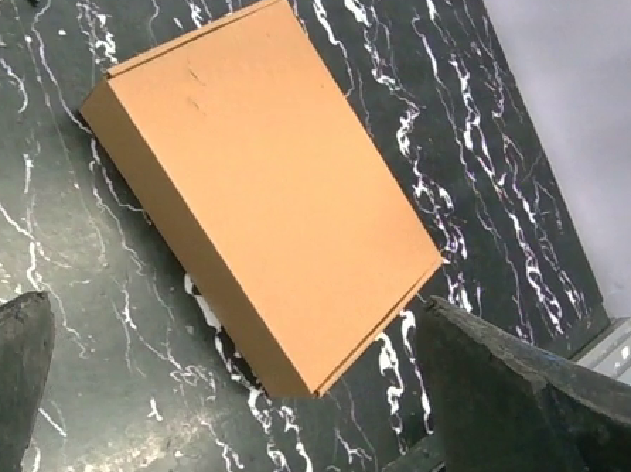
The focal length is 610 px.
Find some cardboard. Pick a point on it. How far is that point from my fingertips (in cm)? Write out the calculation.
Where the fingertips would meet: at (232, 306), depth ≈ 14.9 cm
Cardboard: at (221, 120), depth ≈ 43.2 cm
Forward = object depth - fingertip depth = 43.2 - 14.9 = 28.3 cm
Right of the fingertips ≈ -1.2 cm
Down from the fingertips ≈ -9.7 cm
Straight-line distance = sqrt(forward^2 + right^2 + down^2) = sqrt(28.3^2 + (-1.2)^2 + (-9.7)^2) = 29.9 cm
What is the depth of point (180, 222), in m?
0.422
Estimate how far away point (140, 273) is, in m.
0.441
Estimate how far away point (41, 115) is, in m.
0.429
